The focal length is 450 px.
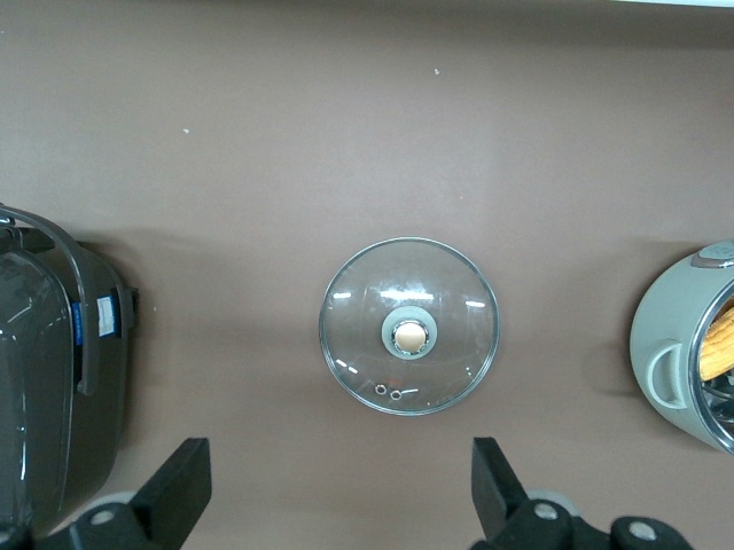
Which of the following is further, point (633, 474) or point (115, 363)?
point (633, 474)

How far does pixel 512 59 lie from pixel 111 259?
0.59 metres

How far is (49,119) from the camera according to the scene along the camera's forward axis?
59.0 cm

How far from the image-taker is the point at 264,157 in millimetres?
583

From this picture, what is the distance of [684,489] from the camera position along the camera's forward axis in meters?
0.59

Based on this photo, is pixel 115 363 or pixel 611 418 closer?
pixel 115 363

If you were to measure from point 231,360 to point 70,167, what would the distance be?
1.109ft

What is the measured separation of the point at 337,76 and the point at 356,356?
0.37 metres

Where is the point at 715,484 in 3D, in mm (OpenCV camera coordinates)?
(462, 274, 593)

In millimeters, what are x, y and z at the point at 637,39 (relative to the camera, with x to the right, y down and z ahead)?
(335, -303, 554)

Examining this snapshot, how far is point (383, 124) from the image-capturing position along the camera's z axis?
57.4cm

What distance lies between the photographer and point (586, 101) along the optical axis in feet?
1.84

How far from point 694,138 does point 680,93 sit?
2.32 inches

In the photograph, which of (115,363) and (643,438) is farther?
(643,438)

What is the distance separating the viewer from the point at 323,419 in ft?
2.00

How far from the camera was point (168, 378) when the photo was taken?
612 mm

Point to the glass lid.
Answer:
[459,332]

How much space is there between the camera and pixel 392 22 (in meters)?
0.56
